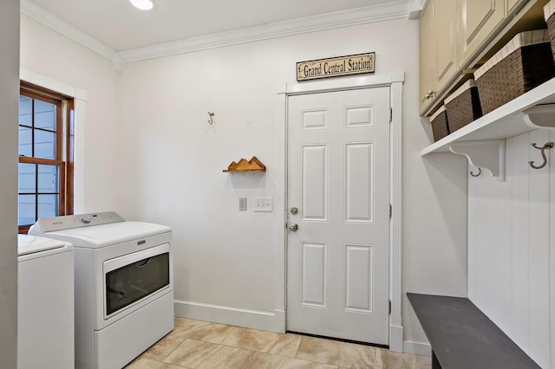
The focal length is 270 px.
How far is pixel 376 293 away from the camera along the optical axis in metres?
2.09

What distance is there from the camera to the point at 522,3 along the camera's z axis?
83 centimetres

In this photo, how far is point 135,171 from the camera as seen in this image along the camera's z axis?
2.73 metres

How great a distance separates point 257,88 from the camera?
2.36 metres

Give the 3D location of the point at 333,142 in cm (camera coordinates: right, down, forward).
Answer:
(45, -34, 219)

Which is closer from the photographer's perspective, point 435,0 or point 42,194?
point 435,0

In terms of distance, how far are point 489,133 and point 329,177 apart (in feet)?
3.62

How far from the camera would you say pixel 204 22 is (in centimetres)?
227

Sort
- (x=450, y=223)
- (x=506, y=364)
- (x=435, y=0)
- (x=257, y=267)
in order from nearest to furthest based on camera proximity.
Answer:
1. (x=506, y=364)
2. (x=435, y=0)
3. (x=450, y=223)
4. (x=257, y=267)

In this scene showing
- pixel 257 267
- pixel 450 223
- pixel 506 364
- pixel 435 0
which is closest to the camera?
pixel 506 364

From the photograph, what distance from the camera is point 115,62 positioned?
273cm

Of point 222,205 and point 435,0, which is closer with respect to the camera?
point 435,0

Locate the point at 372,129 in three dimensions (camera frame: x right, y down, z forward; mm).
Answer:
(732, -424, 2107)

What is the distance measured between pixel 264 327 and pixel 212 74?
7.47 ft

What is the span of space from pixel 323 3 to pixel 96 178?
8.08 ft

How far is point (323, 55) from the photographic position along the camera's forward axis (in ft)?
7.22

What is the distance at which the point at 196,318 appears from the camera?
2.51 metres

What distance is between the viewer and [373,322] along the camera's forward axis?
2.10m

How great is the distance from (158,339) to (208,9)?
2583 mm

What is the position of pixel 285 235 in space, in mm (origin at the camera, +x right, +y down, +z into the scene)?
(69, 423, 2281)

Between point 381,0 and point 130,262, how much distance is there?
2580 millimetres

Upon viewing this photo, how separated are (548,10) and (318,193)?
164 centimetres

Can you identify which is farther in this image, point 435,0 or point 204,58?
point 204,58
